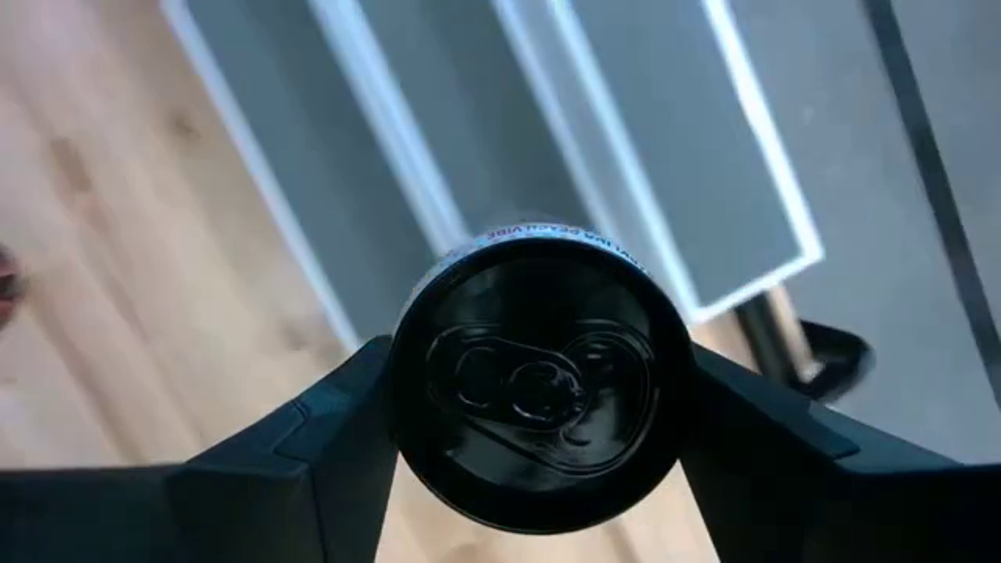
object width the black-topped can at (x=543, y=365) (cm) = 5
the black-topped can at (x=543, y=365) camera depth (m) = 0.09
